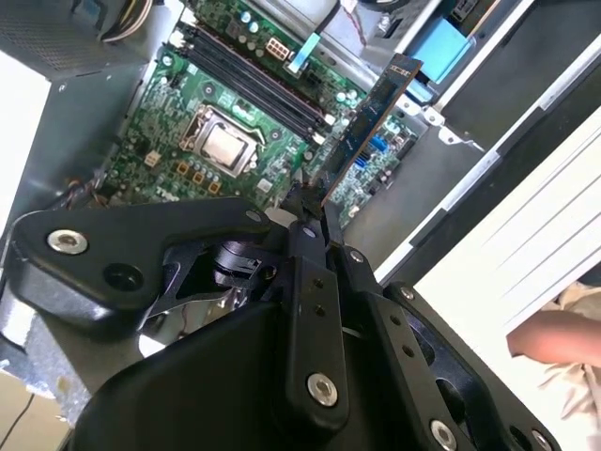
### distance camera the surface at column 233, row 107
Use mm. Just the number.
353

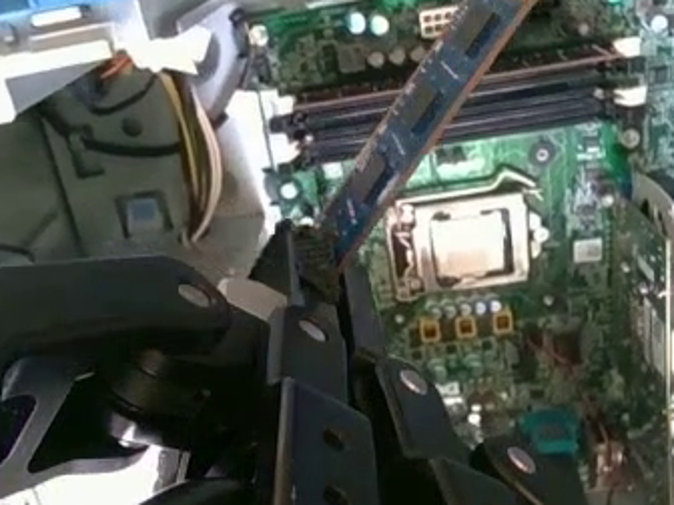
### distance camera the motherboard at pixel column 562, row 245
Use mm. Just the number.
392

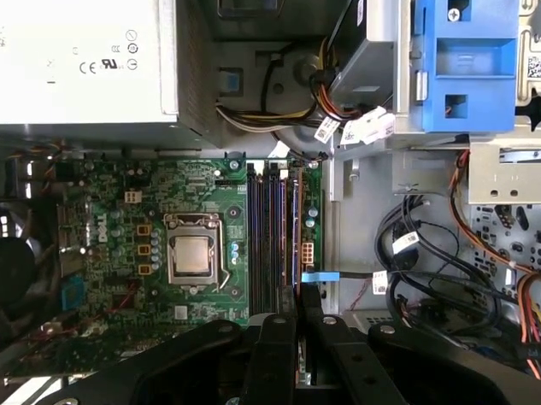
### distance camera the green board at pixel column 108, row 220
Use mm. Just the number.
311

